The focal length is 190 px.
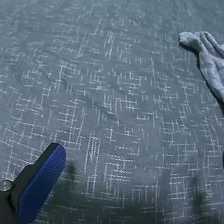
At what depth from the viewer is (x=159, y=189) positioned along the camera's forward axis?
151 millimetres

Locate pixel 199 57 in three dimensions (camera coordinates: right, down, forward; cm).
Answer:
(12.7, -7.9, 25.4)

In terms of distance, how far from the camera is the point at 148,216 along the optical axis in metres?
0.140

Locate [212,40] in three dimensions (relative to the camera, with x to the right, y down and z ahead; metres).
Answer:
(0.136, -0.097, 0.226)

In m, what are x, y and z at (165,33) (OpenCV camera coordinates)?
(0.081, -0.122, 0.272)

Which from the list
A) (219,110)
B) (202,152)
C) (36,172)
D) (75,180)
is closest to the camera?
(36,172)

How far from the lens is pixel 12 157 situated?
0.143m

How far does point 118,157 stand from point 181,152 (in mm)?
60

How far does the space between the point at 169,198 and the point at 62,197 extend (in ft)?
0.285

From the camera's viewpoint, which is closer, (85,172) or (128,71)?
(85,172)

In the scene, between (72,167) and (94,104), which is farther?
(94,104)

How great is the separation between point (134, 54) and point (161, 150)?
0.403 ft

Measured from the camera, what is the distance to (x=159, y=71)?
222 millimetres

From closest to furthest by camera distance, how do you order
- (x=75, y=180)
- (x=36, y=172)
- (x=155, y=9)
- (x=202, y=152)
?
(x=36, y=172)
(x=75, y=180)
(x=202, y=152)
(x=155, y=9)

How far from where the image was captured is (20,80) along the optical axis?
18.1 centimetres

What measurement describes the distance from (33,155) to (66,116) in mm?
47

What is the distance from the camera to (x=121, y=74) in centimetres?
20.9

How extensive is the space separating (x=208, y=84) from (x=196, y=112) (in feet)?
0.180

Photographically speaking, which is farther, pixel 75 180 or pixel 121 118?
pixel 121 118

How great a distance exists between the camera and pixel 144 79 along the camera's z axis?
0.211 metres

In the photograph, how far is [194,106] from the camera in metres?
0.203

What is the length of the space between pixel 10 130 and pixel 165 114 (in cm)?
15.0

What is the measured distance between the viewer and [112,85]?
0.199 m
